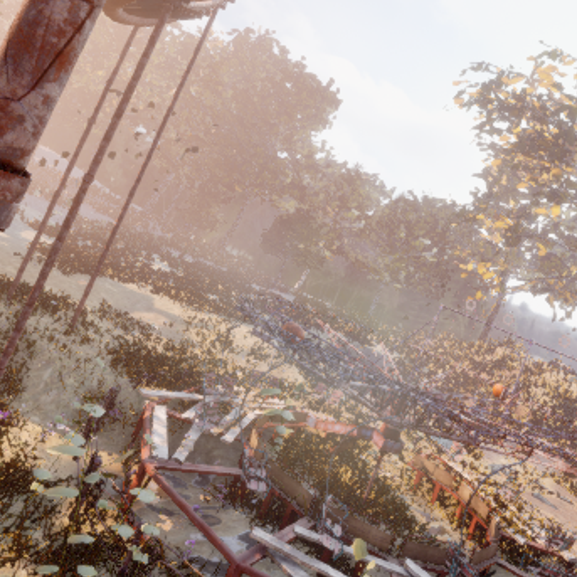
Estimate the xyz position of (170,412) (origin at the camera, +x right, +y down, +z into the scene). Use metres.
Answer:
(-2.80, 3.00, 14.77)

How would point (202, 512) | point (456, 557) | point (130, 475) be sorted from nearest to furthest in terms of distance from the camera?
1. point (456, 557)
2. point (202, 512)
3. point (130, 475)

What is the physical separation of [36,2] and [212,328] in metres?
27.1

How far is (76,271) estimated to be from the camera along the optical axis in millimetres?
27954

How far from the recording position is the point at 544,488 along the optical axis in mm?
24592

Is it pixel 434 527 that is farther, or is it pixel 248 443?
pixel 434 527

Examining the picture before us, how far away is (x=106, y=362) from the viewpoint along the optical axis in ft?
56.8

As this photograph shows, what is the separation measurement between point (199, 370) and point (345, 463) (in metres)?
6.15

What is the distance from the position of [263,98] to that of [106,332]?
5342 centimetres

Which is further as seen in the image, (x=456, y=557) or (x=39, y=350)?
(x=39, y=350)

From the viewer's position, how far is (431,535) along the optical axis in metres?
14.1

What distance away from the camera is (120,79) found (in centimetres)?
6737

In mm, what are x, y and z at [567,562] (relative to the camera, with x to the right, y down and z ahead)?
(7809, 7492, 14996)

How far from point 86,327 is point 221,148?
47.9 m

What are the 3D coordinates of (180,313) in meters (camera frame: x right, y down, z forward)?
(-5.14, 1.03, 28.65)

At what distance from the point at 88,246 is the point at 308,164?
4007 centimetres

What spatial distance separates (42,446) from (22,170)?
12718mm

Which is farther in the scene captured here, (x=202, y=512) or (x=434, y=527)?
(x=434, y=527)

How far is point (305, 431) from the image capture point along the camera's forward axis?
19.4 metres

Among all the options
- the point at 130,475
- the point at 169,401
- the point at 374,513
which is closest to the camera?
the point at 130,475

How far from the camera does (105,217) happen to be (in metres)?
65.5

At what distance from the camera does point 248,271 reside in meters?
62.1

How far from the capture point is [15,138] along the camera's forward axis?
1367 millimetres
